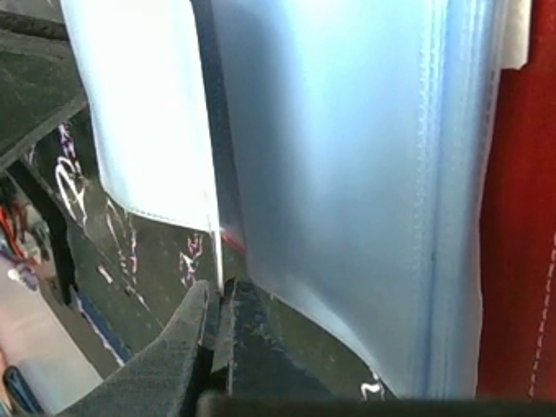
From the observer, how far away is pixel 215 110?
0.15 m

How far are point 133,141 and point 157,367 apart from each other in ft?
0.33

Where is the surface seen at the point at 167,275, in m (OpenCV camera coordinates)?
(-0.039, 0.024, 0.250)

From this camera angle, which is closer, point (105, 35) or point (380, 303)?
point (380, 303)

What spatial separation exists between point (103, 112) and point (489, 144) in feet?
0.39

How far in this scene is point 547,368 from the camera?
11.5 centimetres

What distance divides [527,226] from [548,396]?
3.2 cm

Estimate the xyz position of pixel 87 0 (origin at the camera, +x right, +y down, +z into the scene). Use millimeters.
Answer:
(-47, -51, 172)

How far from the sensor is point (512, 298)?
11.3cm

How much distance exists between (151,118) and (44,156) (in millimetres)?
154

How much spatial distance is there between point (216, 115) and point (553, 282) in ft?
0.25

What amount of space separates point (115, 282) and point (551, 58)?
0.25 m

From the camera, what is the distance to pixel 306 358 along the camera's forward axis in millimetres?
192

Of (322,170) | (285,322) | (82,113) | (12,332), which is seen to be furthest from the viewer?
(12,332)

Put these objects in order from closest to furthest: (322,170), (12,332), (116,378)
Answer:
1. (116,378)
2. (322,170)
3. (12,332)

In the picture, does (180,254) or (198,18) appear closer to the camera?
(198,18)

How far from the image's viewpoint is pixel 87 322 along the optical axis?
1.221 ft

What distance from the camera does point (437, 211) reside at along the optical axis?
0.358 feet

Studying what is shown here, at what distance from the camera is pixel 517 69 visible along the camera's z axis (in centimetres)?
9.7

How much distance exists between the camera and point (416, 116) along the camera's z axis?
0.10 metres

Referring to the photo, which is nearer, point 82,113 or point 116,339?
point 82,113

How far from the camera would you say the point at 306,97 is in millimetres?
124

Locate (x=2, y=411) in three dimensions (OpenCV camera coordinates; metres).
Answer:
(-0.284, 0.209, 0.721)
